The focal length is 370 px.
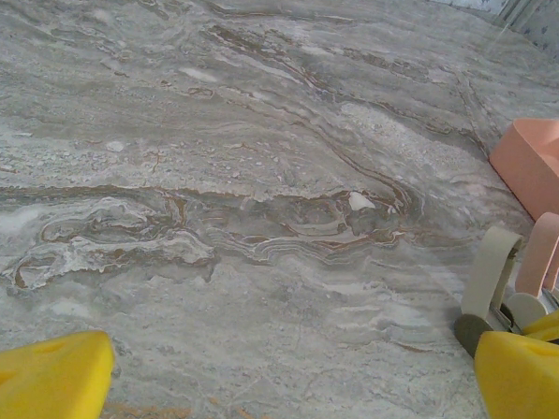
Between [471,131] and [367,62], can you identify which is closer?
[471,131]

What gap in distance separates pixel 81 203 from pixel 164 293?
0.075m

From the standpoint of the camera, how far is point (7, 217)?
199 millimetres

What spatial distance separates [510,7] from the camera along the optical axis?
2.452 ft

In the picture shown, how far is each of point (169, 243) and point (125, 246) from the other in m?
0.024

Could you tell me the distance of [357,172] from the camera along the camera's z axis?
0.304 m

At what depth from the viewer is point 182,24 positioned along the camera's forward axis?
1.214 ft

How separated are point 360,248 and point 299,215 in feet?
0.160

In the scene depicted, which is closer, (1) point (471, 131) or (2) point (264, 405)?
(2) point (264, 405)

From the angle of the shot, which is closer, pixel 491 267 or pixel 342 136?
pixel 491 267

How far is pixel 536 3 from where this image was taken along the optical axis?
28.46 inches

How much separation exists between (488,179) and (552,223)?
14.0cm

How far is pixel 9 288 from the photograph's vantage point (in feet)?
0.584

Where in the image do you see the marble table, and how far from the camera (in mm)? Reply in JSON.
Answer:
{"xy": [266, 177], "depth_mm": 272}

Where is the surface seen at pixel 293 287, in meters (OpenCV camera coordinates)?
(0.009, 0.047, 0.221)

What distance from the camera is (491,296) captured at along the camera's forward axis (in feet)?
0.693

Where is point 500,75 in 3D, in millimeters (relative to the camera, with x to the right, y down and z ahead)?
(327, -199, 534)

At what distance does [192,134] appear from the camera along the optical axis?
278mm
